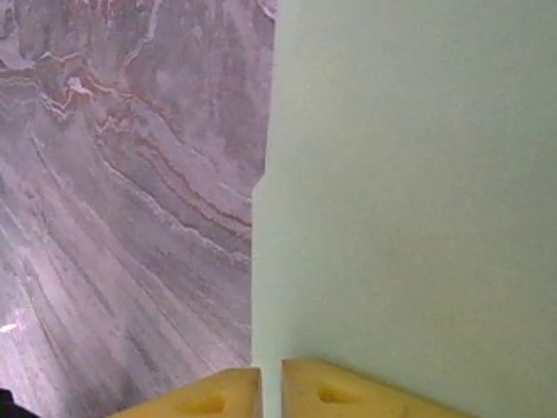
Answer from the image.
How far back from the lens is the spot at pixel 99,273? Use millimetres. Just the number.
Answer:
161
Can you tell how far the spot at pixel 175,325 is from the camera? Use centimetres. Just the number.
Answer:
13.5
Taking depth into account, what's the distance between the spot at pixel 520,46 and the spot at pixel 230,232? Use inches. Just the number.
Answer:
2.4
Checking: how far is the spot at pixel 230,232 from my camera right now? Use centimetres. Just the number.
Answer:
11.3
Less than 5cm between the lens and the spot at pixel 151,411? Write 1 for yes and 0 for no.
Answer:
0
